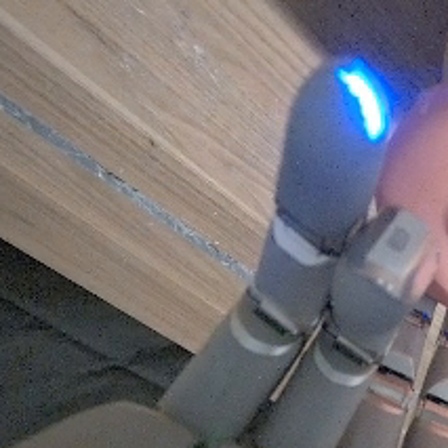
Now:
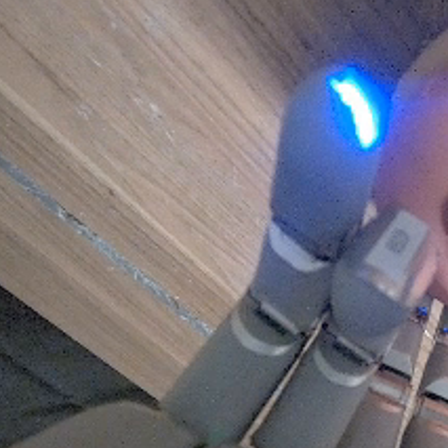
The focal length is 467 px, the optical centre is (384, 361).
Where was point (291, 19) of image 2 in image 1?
out of view
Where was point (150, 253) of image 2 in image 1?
[191, 201]
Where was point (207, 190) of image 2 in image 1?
[249, 126]
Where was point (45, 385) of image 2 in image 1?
[87, 350]
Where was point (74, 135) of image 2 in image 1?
[116, 89]
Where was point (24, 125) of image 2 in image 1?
[65, 86]
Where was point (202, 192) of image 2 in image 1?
[245, 129]
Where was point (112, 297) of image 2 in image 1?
[151, 254]
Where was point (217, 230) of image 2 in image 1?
[259, 166]
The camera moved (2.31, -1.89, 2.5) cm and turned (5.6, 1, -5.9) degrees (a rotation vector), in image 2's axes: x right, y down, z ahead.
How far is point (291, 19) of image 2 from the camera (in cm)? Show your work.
Match in image 1: out of view, so can't triangulate
Estimated depth ≈ 15.0 cm
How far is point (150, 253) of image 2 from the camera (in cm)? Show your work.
Match in image 1: (191, 201)
Lens distortion: small, but non-square pixels can throw off triangulation
Estimated depth ≈ 30.7 cm
